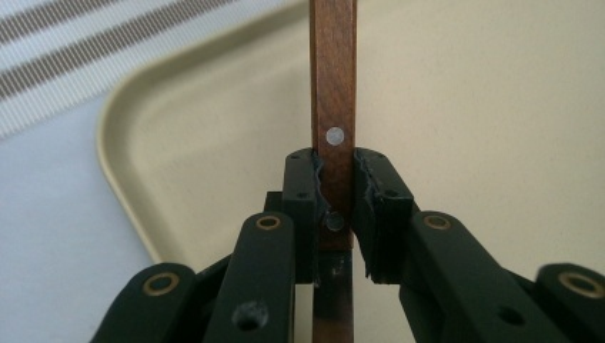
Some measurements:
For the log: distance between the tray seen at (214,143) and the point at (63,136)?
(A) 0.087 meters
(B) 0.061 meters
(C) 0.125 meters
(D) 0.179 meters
B
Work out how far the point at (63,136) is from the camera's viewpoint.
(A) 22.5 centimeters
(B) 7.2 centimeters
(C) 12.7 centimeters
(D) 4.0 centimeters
C
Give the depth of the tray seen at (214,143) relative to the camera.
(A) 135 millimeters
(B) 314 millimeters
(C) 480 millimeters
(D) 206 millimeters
A
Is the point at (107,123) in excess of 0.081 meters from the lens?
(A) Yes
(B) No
A
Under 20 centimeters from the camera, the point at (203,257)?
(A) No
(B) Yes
B
